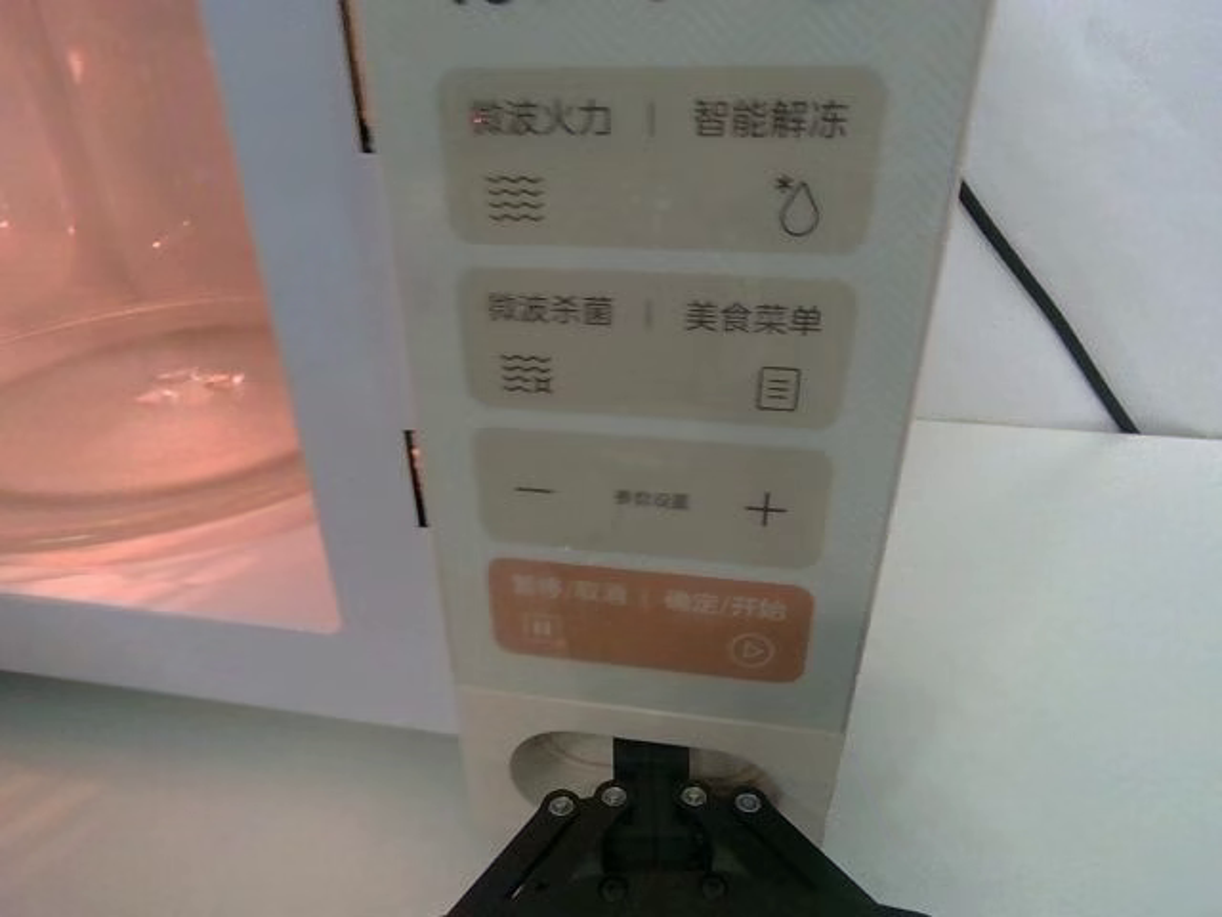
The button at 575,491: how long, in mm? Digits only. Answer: 57
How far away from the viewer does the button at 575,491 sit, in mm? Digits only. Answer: 125
